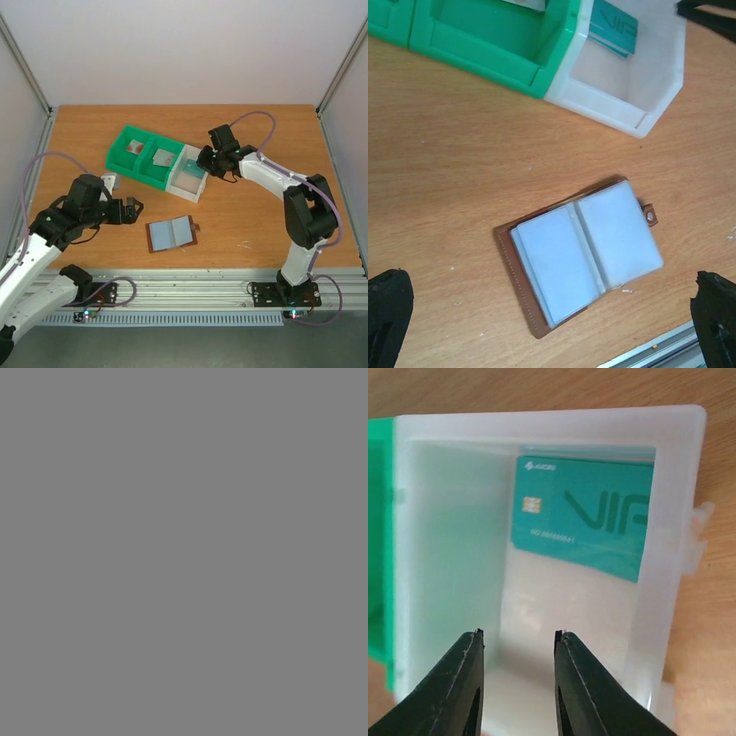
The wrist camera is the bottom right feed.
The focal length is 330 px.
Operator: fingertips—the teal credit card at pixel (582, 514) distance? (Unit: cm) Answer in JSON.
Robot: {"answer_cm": 9.4}
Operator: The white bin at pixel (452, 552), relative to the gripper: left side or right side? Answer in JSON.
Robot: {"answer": "left"}
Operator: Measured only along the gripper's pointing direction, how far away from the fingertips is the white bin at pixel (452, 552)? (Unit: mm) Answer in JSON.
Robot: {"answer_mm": 77}
